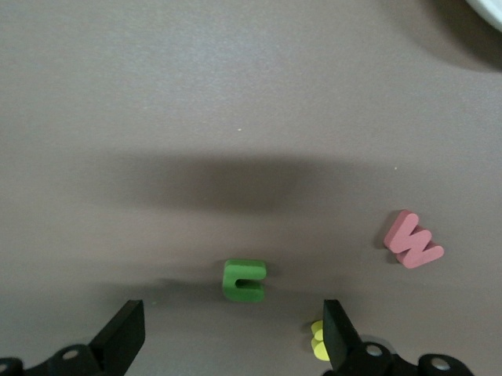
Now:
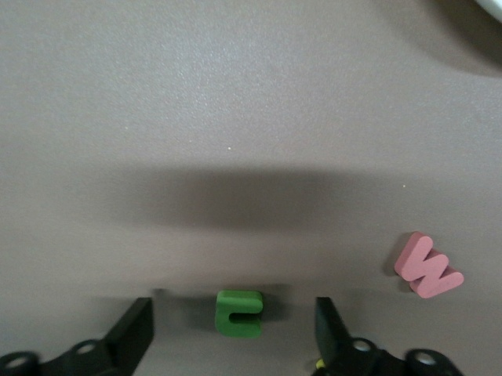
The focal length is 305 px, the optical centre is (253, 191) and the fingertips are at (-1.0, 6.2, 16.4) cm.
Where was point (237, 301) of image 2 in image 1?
[242, 269]
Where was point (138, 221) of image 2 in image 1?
[142, 204]
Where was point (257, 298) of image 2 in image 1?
[261, 267]
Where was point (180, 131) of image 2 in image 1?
[194, 113]
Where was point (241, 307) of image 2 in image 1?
[246, 274]
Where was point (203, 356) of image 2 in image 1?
[209, 320]
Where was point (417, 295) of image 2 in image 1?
[403, 266]
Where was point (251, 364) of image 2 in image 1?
[253, 326]
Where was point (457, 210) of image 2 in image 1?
[441, 191]
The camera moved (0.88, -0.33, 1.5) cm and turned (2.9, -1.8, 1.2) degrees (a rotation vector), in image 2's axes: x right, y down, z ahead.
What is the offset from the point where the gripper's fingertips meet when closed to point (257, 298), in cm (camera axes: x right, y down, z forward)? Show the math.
Same point in image 1: (261, 267)
Lens distortion: small
Corrected for the turn = (261, 267) rotated by (-2.9, 1.8, -1.2) degrees = (273, 283)
Shift in x = 273 - 257 = 16 px
Pixels from centre = 273 - 253 = 20 px
Depth = (focal length * move right - pixels from centre * move ahead) / shift = (305 * 0.88 - 20 * 1.5) / 16 = (268.4 - 30) / 16 = 238.4 / 16 = 14.9 cm
Right of the camera = (x - centre x) * depth / focal length = (257 - 253) * 14.9 / 305 = 0.2 cm
Down from the camera = (y - centre y) * depth / focal length = (298 - 191) * 14.9 / 305 = 5.2 cm
Offset = (right, down, depth) - fingertips = (0.2, 5.2, 14.9) - (-1.0, 6.2, 16.4) = (1.2, -1.0, -1.5) cm
Is that point where the fingertips would close? maybe
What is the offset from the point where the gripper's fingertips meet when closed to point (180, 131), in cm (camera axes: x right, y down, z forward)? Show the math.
Same point in image 1: (194, 113)
Lens distortion: small
Corrected for the turn = (194, 113) rotated by (-2.9, 1.8, -1.2) degrees = (203, 131)
Shift in x = 203 - 180 = 23 px
Pixels from centre = 203 - 253 = -50 px
Depth = (focal length * move right - pixels from centre * move ahead) / shift = (305 * 0.88 - (-50) * 1.5) / 23 = (268.4 - (-75)) / 23 = 343.4 / 23 = 14.9 cm
Right of the camera = (x - centre x) * depth / focal length = (180 - 253) * 14.9 / 305 = -3.6 cm
Down from the camera = (y - centre y) * depth / focal length = (131 - 191) * 14.9 / 305 = -2.9 cm
Offset = (right, down, depth) - fingertips = (-3.6, -2.9, 14.9) - (-1.0, 6.2, 16.4) = (-2.6, -9.1, -1.5) cm
Is that point where the fingertips would close? no
